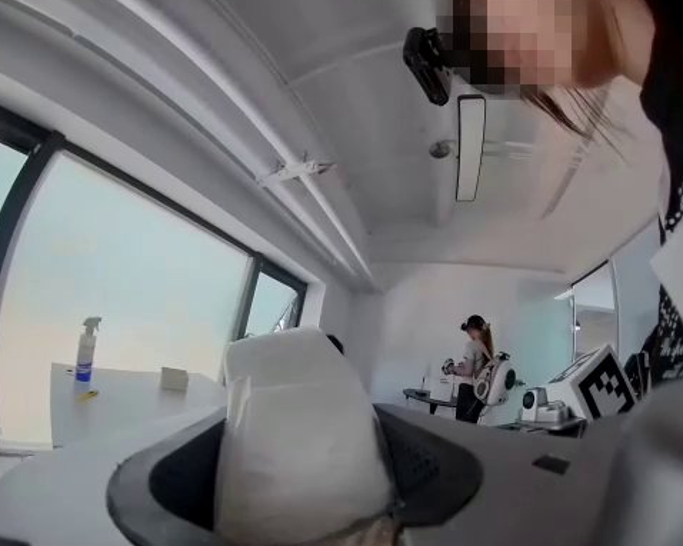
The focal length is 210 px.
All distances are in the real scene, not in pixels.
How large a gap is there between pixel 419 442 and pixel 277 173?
1.305 metres

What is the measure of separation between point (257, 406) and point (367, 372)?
10.225 feet

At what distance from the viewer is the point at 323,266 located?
2463mm

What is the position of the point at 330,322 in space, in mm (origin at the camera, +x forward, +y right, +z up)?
(2679, -127, -625)

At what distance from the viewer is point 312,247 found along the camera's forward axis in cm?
215.9

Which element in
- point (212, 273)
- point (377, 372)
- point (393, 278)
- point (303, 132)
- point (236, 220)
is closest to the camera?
point (236, 220)

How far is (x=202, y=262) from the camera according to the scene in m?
1.379

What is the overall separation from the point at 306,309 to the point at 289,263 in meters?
0.705

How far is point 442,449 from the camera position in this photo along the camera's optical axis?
2.25 inches

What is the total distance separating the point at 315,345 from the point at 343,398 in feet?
0.098

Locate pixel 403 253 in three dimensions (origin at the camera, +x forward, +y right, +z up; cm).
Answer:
(334.7, 95.6, 30.3)

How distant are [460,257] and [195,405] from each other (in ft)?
11.181

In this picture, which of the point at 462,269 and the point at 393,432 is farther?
the point at 462,269

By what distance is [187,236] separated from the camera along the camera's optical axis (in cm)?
126.6

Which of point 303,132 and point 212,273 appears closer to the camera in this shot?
point 212,273

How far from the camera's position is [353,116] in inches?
79.50

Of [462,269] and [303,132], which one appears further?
[462,269]

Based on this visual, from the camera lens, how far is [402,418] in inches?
3.26

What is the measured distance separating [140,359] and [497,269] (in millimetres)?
3953

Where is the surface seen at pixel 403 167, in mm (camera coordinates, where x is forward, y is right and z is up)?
(2611, 793, 1305)

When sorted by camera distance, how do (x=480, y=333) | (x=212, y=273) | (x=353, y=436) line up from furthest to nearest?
(x=480, y=333) → (x=212, y=273) → (x=353, y=436)

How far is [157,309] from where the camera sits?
104.4 cm

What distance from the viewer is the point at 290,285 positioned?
232.0cm
